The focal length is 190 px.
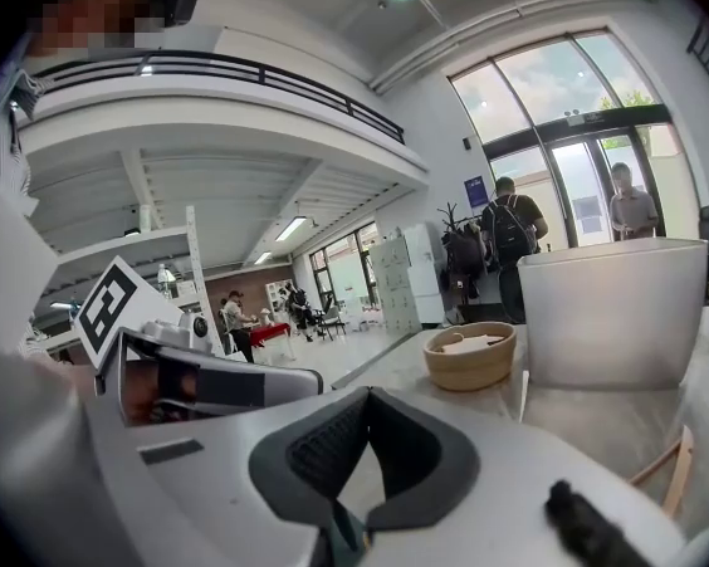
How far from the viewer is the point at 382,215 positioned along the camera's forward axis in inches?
158.56

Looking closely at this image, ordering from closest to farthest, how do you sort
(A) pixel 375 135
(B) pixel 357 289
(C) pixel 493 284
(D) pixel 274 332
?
(A) pixel 375 135, (C) pixel 493 284, (D) pixel 274 332, (B) pixel 357 289

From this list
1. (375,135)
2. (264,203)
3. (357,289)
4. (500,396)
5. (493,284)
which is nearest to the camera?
(500,396)

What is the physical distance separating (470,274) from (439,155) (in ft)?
7.38

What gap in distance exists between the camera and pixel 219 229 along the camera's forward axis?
10.981ft

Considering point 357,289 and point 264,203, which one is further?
point 357,289

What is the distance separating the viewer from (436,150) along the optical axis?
9.407 feet

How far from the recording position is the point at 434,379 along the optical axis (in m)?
0.37

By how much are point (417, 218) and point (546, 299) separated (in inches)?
139.71

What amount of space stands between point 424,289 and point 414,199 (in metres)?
1.77

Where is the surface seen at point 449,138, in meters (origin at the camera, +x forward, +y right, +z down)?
(2.659, 1.585, -2.543)

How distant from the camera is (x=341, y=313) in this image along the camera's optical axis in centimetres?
519.8

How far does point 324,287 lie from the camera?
5586 millimetres

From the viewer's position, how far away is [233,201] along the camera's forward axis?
2630mm

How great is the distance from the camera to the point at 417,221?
342.9cm

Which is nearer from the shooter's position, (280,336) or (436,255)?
(436,255)

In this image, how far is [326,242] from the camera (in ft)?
17.64

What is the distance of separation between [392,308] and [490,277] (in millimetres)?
1885

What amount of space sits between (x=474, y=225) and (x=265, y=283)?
19.492 ft

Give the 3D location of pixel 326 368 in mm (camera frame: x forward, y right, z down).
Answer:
(2920, -473, 1381)

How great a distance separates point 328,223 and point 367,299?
232.6cm

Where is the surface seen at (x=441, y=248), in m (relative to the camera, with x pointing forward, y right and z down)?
(3.108, 1.512, -0.629)

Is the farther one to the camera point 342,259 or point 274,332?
point 342,259
